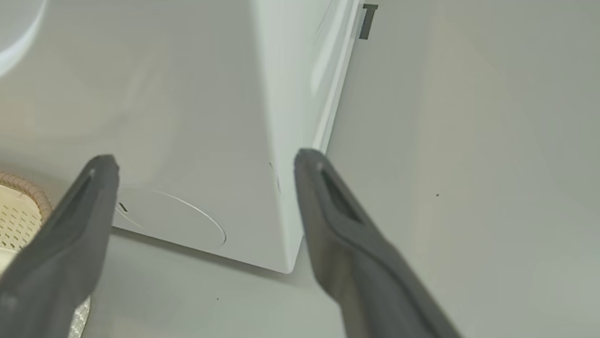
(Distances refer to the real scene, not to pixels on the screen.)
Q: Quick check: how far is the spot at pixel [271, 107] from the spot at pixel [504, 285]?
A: 0.294 metres
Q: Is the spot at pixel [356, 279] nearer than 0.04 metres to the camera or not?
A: no
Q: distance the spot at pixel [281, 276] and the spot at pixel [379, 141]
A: 0.184 metres
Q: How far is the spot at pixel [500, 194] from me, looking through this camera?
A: 0.466 metres
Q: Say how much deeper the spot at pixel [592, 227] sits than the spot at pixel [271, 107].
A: 0.225 metres
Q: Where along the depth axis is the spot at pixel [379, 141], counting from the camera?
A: 0.507 metres
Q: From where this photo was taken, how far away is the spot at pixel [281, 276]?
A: 0.424 metres
